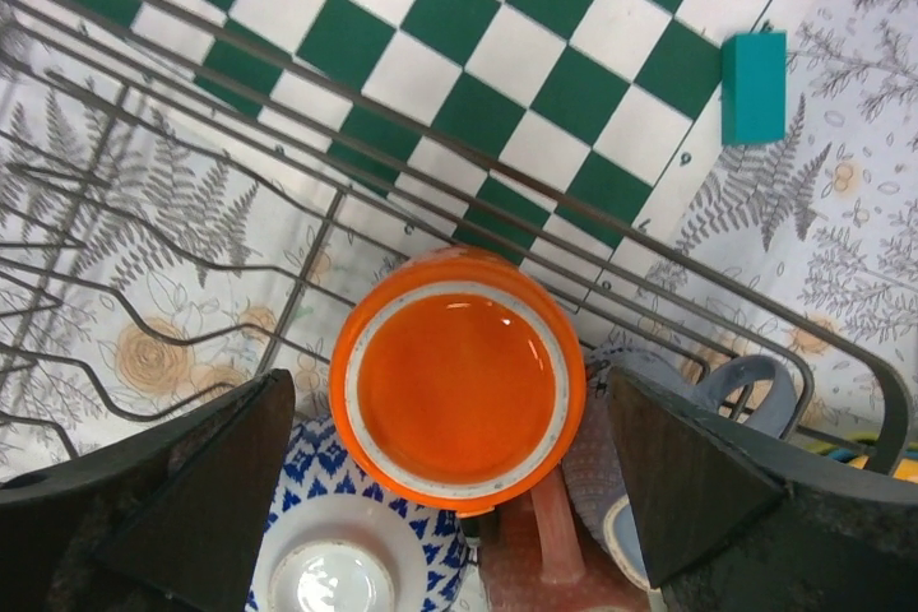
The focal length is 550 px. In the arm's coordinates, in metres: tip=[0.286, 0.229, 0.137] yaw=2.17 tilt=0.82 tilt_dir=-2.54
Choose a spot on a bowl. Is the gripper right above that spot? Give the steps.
Bowl: at (455, 364)
Spot straight below the gripper: (449, 366)
Gap right in the image ~ 0.002 m
Gap up in the image ~ 0.001 m
Image right, in the arm's axes = (cos(yaw), sin(yaw)) = (cos(2.17), sin(2.17)) = (-0.564, 0.826)
Image up, in the arm's axes = (-sin(yaw), cos(yaw)) = (-0.826, -0.564)
Move = gap right * image right + gap up * image up = 0.002 * (-0.564, 0.826) + 0.001 * (-0.826, -0.564) = (-0.002, 0.001) m
New position = tip + move = (0.286, 0.229) + (-0.002, 0.001) = (0.284, 0.230) m
Length of the move = sqrt((-0.002)**2 + 0.001**2) = 0.002 m
Lined up (within 0.02 m)? 0.002 < 0.02, so yes
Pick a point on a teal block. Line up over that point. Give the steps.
Teal block: at (751, 51)
Spot straight below the gripper: (449, 366)
Gap right in the image ~ 0.141 m
Gap up in the image ~ 0.134 m
Image right, in the arm's axes = (cos(yaw), sin(yaw)) = (cos(2.17), sin(2.17)) = (-0.564, 0.826)
Image up, in the arm's axes = (-sin(yaw), cos(yaw)) = (-0.826, -0.564)
Move = gap right * image right + gap up * image up = 0.141 * (-0.564, 0.826) + 0.134 * (-0.826, -0.564) = (-0.190, 0.041) m
New position = tip + move = (0.286, 0.229) + (-0.190, 0.041) = (0.096, 0.270) m
Length of the move = sqrt((-0.190)**2 + 0.041**2) = 0.194 m
Lined up before moving (within 0.02 m)? 0.194 >= 0.02, so no
